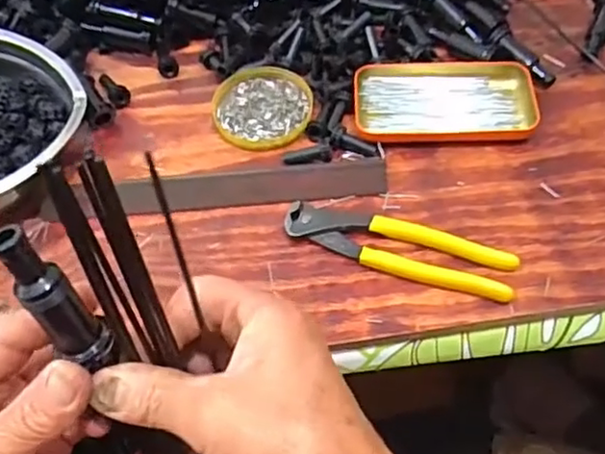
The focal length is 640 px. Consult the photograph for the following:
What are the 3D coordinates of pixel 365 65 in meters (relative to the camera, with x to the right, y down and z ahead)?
(0.054, -0.140, 0.554)

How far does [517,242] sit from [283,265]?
0.566 ft

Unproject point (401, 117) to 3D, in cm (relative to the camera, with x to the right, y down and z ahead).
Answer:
(8.3, -9.2, 53.5)

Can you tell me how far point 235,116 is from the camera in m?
0.543

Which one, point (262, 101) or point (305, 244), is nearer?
point (305, 244)

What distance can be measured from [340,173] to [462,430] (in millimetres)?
813

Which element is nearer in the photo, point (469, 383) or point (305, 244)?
point (305, 244)

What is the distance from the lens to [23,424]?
9.61 inches

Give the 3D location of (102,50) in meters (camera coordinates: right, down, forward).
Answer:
(-0.189, -0.167, 0.602)

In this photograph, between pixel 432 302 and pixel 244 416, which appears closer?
pixel 244 416

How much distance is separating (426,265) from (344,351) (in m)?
0.083

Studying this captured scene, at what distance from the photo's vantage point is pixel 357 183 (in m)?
0.497

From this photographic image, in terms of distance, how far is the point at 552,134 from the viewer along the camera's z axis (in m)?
0.521

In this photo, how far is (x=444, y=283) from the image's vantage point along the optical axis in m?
0.446

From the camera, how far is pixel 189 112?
0.558 m

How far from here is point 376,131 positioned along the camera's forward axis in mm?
522

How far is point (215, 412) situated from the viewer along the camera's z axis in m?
0.232

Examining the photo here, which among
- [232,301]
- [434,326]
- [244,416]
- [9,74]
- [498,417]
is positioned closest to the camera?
[244,416]

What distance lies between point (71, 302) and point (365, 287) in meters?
0.249

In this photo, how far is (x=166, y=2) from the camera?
577mm

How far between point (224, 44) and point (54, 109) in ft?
0.535

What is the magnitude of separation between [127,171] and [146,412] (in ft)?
1.014

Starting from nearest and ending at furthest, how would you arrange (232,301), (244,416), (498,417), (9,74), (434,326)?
(244,416) < (232,301) < (434,326) < (9,74) < (498,417)
